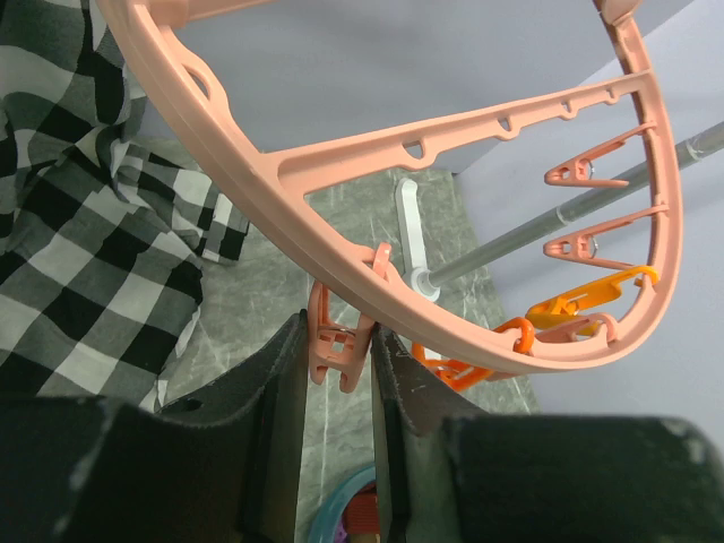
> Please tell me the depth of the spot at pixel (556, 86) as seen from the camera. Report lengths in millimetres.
688 mm
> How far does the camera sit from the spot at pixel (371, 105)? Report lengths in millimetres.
599 mm
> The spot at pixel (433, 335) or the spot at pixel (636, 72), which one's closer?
The spot at pixel (433, 335)
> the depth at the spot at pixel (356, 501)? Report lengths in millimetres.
434 mm
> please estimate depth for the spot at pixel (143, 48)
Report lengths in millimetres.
88 mm
